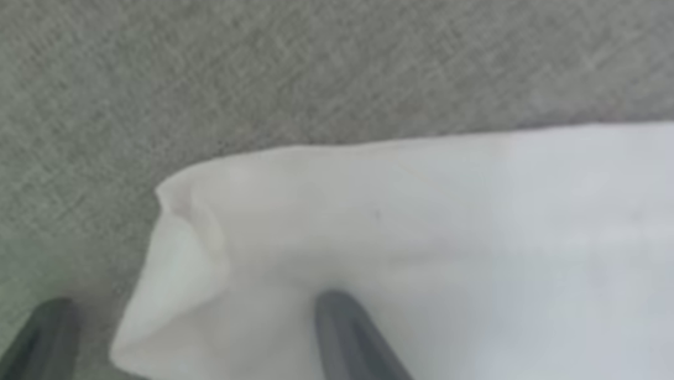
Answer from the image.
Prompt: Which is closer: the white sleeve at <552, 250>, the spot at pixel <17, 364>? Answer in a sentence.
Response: Looking at the white sleeve at <552, 250> and the spot at pixel <17, 364>, what sits nearer the lens is the spot at pixel <17, 364>.

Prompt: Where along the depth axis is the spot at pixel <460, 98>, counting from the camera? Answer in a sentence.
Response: The depth of the spot at pixel <460, 98> is 3.7 in.

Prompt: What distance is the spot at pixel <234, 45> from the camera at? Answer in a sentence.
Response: The spot at pixel <234, 45> is at a depth of 3.5 in.

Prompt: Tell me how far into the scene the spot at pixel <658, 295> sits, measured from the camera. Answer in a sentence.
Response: The depth of the spot at pixel <658, 295> is 4.0 in.

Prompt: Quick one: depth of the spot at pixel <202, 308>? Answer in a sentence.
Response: From the lens, the spot at pixel <202, 308> is about 3.5 in away.

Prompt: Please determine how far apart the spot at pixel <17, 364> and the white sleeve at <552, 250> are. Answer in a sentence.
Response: The distance of the spot at pixel <17, 364> from the white sleeve at <552, 250> is about 3.2 in.

